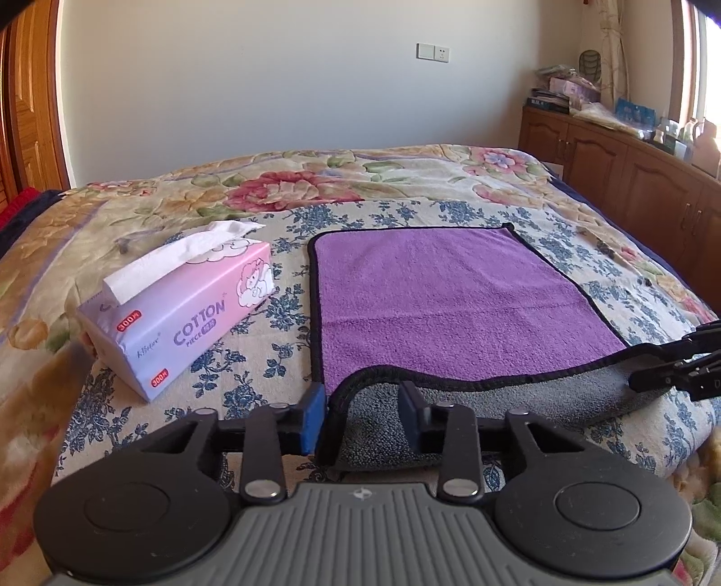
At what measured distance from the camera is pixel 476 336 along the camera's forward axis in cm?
26.3

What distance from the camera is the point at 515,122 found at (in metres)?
1.567

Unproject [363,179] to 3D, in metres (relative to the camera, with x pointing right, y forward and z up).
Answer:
(0.000, 0.704, 0.293)

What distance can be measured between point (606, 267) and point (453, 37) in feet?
5.154

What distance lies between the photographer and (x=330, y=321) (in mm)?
273

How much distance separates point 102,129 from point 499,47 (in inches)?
83.48

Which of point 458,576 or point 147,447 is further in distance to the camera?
point 147,447

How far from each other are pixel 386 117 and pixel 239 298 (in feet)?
5.123

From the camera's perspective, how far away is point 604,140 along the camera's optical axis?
1042mm

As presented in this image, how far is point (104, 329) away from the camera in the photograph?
17.4cm

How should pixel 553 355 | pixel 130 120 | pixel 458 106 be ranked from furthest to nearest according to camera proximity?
pixel 458 106, pixel 130 120, pixel 553 355

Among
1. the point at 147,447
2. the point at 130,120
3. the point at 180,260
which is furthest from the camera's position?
the point at 130,120

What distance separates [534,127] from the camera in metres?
1.478

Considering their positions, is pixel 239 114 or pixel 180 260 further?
pixel 239 114

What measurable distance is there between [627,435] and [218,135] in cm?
174.9

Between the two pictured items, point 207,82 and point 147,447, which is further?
point 207,82

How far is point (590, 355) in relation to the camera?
24.3 centimetres

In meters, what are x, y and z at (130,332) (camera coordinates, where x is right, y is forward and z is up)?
(-0.146, 0.173, -0.013)

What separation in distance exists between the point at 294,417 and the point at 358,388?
3.03 inches

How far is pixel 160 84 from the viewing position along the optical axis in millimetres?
1090

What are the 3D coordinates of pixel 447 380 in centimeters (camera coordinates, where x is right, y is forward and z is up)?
(5.2, 20.1, -4.2)

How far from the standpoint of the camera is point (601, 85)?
111.3cm

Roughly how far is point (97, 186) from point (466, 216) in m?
0.906
